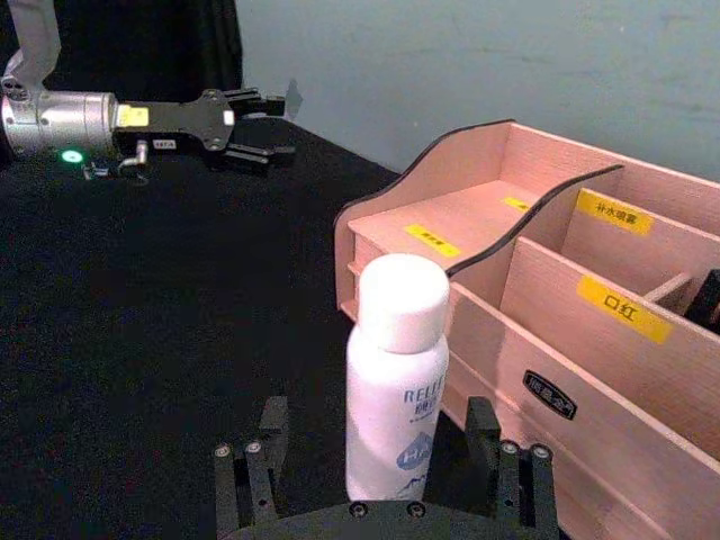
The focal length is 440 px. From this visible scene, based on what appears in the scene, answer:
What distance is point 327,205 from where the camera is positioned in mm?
563

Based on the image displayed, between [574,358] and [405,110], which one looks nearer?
[574,358]

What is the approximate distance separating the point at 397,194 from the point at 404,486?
22.0 centimetres

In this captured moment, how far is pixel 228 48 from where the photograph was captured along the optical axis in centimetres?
92.5

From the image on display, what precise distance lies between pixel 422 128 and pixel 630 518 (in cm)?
49.8

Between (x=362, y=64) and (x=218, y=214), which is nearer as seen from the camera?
(x=218, y=214)

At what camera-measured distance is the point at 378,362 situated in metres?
0.174

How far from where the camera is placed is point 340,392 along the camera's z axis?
1.018 ft

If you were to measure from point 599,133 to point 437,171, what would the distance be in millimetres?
171

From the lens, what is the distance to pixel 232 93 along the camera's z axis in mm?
424

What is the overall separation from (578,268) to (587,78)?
24.6 centimetres

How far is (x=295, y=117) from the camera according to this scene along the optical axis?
0.857 m

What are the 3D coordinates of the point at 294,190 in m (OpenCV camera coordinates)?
(-0.086, -0.108, 0.601)

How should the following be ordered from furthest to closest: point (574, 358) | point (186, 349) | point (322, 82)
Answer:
point (322, 82), point (186, 349), point (574, 358)

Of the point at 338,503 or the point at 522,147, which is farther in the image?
the point at 522,147

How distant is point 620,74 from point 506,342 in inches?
11.54

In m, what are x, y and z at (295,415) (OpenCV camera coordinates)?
(-0.041, 0.096, 0.293)

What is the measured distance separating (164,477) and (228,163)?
0.807ft

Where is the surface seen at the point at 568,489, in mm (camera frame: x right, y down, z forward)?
(115, 119, 238)

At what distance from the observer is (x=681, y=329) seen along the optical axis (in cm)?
21.3

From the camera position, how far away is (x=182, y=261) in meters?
0.446

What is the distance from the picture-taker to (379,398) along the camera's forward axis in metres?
0.179

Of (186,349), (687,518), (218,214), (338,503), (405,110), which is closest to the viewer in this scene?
(687,518)
